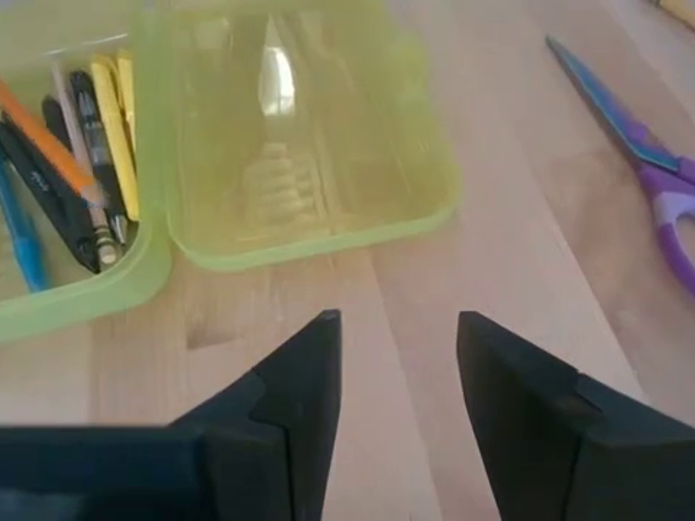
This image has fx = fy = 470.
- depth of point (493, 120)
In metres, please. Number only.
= 0.262
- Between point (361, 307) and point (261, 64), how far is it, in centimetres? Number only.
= 18.1
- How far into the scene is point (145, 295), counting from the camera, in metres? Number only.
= 0.225
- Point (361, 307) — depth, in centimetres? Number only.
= 21.8
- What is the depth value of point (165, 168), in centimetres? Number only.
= 24.0
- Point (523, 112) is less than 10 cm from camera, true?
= Nope
